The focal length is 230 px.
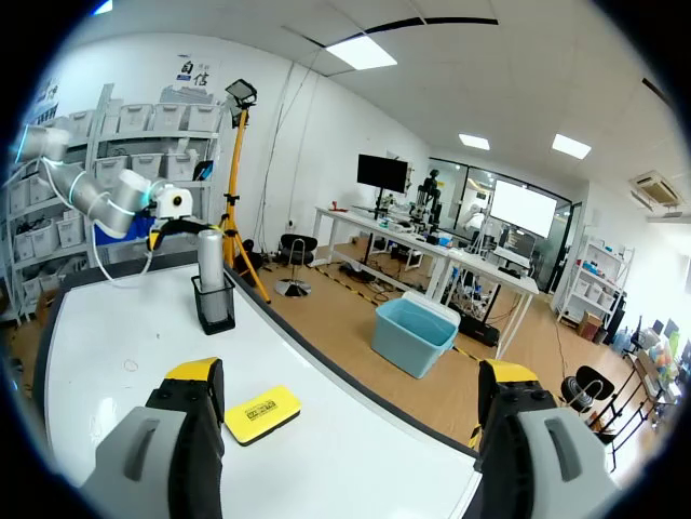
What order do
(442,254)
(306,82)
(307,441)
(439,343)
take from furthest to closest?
1. (306,82)
2. (442,254)
3. (439,343)
4. (307,441)

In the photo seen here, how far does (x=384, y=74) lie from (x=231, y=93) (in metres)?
2.048

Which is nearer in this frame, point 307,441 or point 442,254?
point 307,441

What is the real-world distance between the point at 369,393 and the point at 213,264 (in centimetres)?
35.9

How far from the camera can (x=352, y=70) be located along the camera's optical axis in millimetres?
2207

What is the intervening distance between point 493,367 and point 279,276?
2.475 meters

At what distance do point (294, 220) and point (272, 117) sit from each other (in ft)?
4.661

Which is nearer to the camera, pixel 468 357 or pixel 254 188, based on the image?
pixel 468 357

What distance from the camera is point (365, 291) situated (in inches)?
97.30

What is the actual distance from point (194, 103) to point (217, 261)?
79.25 inches

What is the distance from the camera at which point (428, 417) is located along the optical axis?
3.451 ft

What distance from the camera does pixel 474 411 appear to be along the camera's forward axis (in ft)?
3.564

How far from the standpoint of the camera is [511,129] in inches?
98.22

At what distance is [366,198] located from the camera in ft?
13.313

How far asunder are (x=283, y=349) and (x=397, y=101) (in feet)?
12.976

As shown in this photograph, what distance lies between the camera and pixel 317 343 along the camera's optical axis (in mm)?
1554

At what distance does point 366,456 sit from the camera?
0.224 metres

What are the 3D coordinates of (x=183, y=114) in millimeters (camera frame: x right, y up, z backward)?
(-1314, 1175, -1109)

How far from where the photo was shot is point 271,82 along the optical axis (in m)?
1.933

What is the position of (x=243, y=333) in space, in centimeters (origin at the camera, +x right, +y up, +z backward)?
(-21.9, -14.0, -41.1)

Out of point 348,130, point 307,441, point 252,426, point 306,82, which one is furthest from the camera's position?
point 348,130

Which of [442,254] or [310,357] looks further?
[442,254]

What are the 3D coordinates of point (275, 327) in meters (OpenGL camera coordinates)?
(-0.161, -0.133, -0.457)
